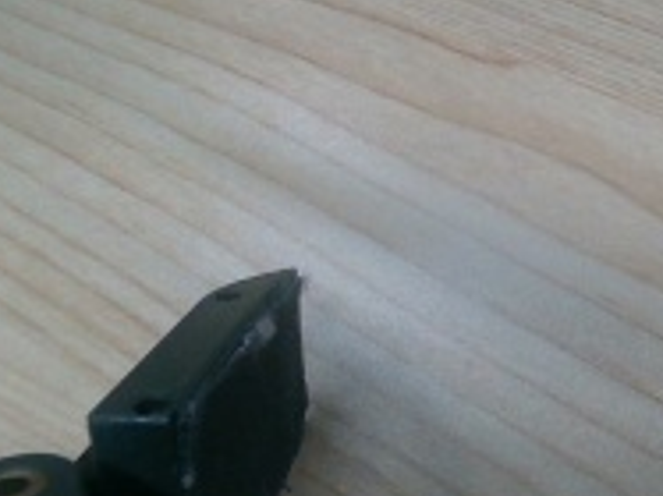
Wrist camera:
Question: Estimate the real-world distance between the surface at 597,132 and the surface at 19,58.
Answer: About 0.104 metres.

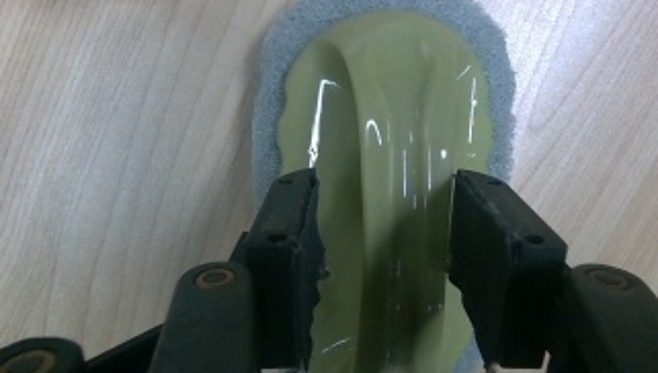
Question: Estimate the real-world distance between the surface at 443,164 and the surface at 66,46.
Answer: About 0.130 metres.

